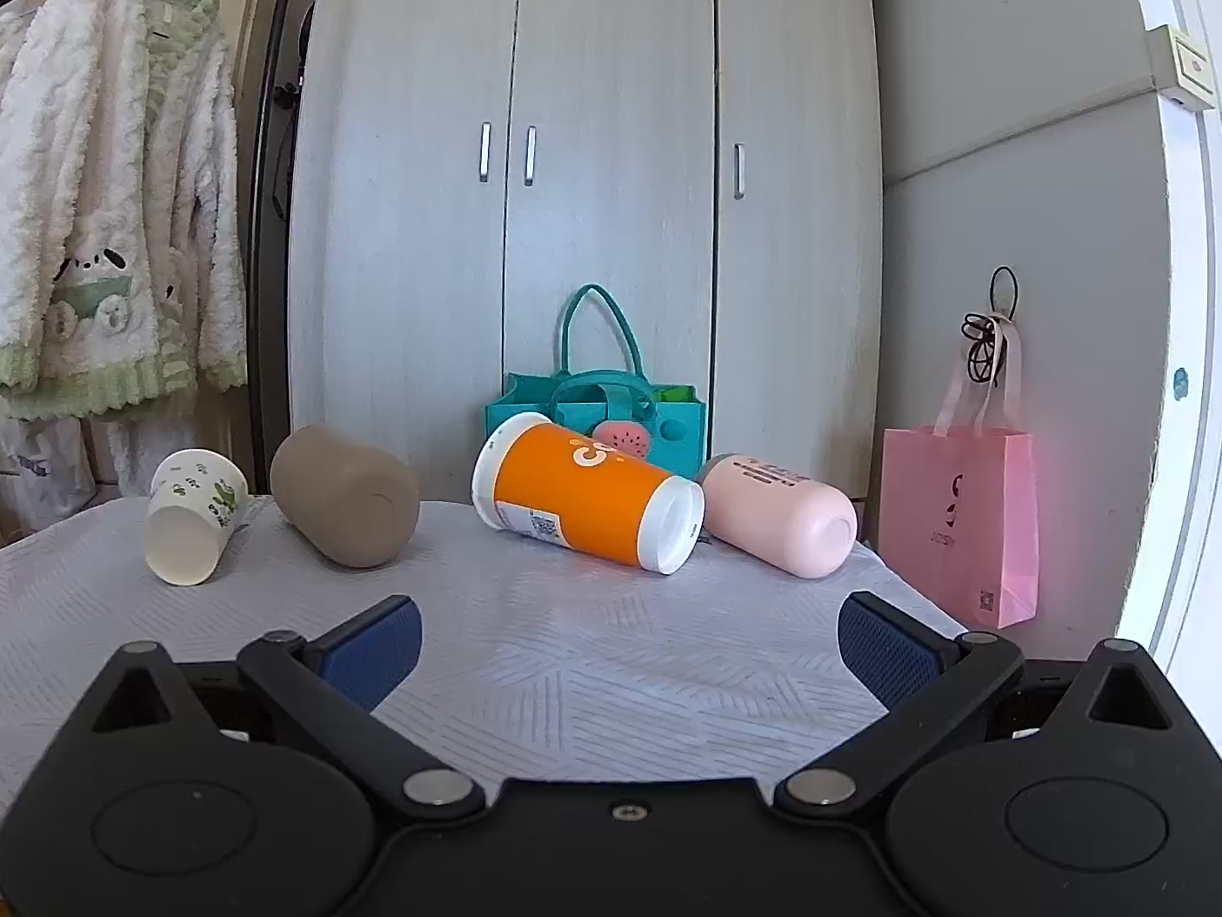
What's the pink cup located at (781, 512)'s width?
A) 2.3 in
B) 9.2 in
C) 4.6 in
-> A)
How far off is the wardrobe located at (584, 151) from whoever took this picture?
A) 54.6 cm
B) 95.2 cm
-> B)
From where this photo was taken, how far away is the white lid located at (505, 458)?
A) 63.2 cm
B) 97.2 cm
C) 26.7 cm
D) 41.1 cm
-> D)
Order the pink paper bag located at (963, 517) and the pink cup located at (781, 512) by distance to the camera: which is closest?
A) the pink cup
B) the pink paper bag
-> A)
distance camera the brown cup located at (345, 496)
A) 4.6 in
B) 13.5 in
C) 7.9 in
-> B)
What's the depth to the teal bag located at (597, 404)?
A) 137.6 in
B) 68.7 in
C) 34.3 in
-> C)
